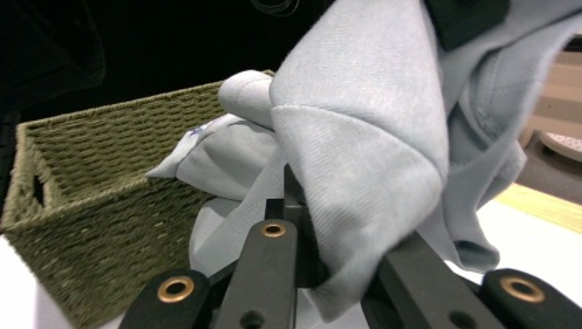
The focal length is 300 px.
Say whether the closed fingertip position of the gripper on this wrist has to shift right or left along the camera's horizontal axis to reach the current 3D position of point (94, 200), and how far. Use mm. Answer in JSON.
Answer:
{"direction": "left", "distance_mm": 154}

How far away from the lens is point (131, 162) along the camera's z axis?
464 millimetres

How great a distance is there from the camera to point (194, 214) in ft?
0.890

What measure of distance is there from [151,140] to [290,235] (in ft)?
1.489

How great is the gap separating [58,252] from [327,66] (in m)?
0.247

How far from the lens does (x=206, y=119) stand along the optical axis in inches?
19.75

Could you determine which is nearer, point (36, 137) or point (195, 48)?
point (36, 137)

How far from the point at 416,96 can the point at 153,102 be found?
1.471ft

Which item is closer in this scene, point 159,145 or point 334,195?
point 334,195

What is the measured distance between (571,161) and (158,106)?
6.105 feet

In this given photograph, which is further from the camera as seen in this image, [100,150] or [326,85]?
[100,150]

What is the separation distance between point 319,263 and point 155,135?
44.8cm

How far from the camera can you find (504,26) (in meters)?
0.112

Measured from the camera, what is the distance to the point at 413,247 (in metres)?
0.069

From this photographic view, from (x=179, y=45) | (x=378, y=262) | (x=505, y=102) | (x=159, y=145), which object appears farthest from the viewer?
(x=179, y=45)

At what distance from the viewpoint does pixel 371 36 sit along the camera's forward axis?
0.076m

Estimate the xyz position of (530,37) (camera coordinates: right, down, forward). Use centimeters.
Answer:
(8.9, -4.7, 11.0)

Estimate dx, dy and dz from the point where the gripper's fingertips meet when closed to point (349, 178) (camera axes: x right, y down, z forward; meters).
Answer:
(0.005, -0.003, -0.041)

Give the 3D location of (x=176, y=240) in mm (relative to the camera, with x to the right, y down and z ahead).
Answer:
(-104, 70, 271)

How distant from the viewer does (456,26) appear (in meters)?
0.112

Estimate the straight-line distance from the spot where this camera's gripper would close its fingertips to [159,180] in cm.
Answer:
17.2

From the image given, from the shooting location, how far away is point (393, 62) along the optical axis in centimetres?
7.3

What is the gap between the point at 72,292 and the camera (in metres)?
0.235

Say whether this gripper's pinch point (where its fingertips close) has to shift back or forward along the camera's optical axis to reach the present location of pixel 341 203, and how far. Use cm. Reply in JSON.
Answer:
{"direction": "back", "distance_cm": 4.1}

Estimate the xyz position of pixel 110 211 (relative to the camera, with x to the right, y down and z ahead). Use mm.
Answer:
(-138, 37, 228)

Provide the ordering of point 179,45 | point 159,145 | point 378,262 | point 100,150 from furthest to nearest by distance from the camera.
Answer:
point 179,45
point 159,145
point 100,150
point 378,262
